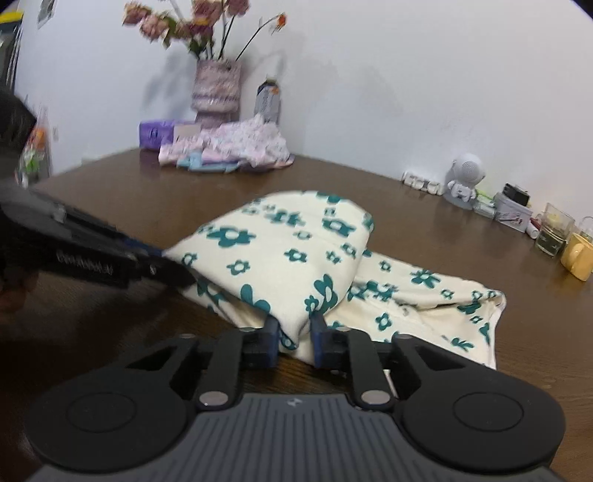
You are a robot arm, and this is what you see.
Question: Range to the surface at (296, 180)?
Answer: approx. 50.3 cm

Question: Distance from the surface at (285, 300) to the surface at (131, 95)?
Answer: approx. 112.0 cm

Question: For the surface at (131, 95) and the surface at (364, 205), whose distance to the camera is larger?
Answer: the surface at (131, 95)

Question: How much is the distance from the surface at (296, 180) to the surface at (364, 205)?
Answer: approx. 13.8 cm

